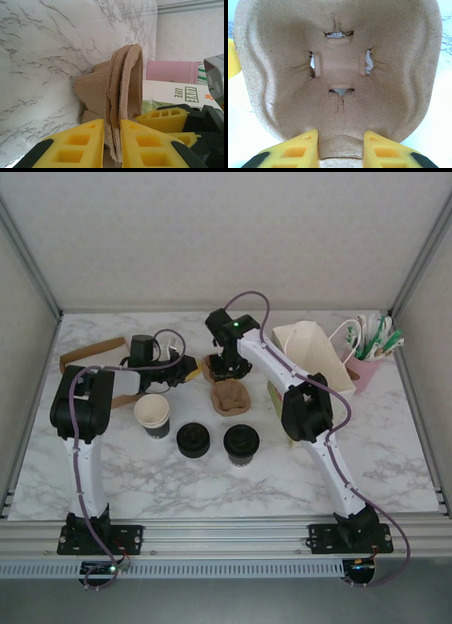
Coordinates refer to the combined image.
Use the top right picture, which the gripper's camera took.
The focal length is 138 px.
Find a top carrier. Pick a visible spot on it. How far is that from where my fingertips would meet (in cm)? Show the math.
Where the fingertips would meet: pixel (340, 138), depth ≈ 9.3 cm
Top carrier: pixel (340, 69), depth ≈ 11.2 cm
Forward = object depth − fingertip depth = 11.2 − 9.3 = 1.9 cm
Right of the fingertips ≈ 0.0 cm
Down from the fingertips ≈ -4.8 cm
Straight-line distance = √(forward² + right² + down²) = √(1.9² + 0.0² + (-4.8)²) = 5.2 cm
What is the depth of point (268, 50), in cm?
7.7
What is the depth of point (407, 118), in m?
0.08
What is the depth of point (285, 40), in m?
0.09
